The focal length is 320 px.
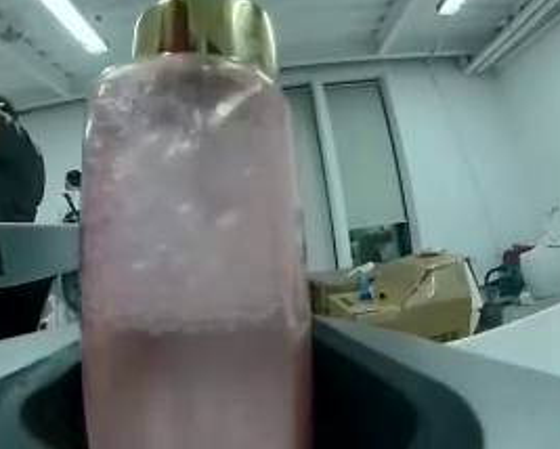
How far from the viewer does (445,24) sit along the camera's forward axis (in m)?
2.974

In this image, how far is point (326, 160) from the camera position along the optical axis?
3.365 metres

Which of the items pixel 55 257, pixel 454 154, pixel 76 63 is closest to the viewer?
pixel 55 257

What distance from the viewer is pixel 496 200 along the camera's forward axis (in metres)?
3.383

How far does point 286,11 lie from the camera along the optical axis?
8.346ft

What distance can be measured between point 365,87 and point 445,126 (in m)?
1.039

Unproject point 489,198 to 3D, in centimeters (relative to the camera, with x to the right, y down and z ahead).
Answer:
(237.3, -21.5, 338.5)

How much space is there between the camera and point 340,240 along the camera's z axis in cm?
336.4

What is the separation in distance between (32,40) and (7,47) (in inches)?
12.55

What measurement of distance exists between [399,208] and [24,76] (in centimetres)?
460.5

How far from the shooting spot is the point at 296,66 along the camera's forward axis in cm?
340.0

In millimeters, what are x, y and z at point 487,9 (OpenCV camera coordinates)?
(2364, -2160, 2727)

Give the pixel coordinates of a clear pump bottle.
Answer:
(183,319)

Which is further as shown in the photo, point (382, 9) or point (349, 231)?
point (349, 231)

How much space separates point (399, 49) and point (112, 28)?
3110 mm

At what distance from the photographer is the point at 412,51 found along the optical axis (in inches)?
128.17

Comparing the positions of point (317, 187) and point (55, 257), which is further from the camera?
point (317, 187)

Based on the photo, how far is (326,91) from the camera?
3.564 metres
